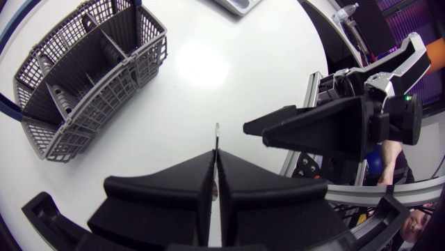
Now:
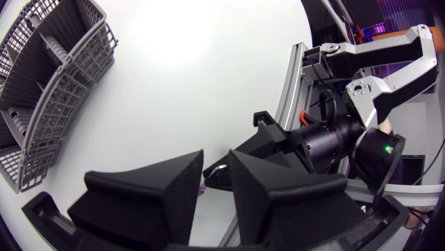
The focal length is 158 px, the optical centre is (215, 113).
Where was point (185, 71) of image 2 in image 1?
[218, 90]
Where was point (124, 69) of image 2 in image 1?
[165, 81]
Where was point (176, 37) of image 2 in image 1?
[212, 60]
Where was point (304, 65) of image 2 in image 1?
[319, 92]
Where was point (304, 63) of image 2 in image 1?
[320, 89]
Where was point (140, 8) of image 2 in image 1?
[181, 31]
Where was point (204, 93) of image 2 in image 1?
[232, 110]
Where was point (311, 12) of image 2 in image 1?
[328, 44]
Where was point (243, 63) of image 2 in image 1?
[266, 88]
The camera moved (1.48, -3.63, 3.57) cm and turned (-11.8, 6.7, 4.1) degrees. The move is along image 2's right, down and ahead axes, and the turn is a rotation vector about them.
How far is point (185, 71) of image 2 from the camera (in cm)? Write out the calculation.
Match in image 1: (218, 90)
Lens distortion: small
With the camera's turn undone = (218, 90) rotated by (11.8, -6.7, -4.1) degrees = (196, 56)
Disparity in y = 56 - 71 = -15 px
Pixels from centre = 56 - 113 = -57 px
Depth = (focal length * move down - pixels from centre * move ahead) / disparity = (158 * (-3.63) - (-57) * 3.57) / (-15) = (-573.54 - (-203.49)) / (-15) = -370.05 / (-15) = 24.7 cm
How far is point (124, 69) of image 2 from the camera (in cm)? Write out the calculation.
Match in image 1: (165, 81)
Lens distortion: too large to triangulate
Depth by eye: about 20.7 cm
